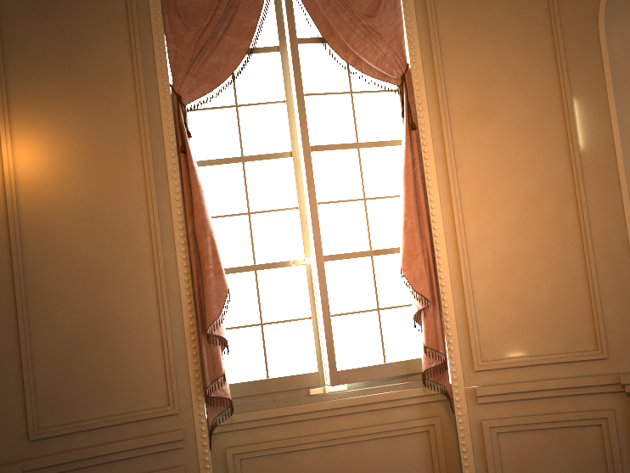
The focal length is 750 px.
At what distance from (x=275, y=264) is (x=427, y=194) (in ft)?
3.11

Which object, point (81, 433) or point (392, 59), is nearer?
point (81, 433)

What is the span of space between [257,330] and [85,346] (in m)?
0.92

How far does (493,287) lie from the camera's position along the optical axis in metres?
3.98

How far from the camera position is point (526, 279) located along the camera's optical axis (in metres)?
3.93

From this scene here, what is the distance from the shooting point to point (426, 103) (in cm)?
411

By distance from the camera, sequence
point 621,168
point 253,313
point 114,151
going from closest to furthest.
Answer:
point 621,168 → point 114,151 → point 253,313

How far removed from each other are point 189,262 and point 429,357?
4.51 feet

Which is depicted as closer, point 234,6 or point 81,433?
point 81,433

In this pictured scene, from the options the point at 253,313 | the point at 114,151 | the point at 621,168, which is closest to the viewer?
the point at 621,168

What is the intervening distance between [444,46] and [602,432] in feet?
7.32

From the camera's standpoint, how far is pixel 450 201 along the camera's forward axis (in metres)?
4.06

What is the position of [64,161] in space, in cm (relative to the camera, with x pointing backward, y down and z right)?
(-391, -37, -125)

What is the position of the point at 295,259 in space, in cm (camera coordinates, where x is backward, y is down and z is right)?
(-431, 13, -11)

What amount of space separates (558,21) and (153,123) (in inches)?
86.9

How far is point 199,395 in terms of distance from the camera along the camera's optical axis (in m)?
3.98

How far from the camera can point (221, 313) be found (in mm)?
3888

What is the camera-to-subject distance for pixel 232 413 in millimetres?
4069

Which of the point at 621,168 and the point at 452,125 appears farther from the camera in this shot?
the point at 452,125

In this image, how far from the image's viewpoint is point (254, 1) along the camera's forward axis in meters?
4.21

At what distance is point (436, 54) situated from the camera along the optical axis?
4.10 meters

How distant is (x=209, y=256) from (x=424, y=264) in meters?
1.12

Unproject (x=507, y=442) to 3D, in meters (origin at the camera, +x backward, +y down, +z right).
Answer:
(-3.93, 1.10, 1.02)
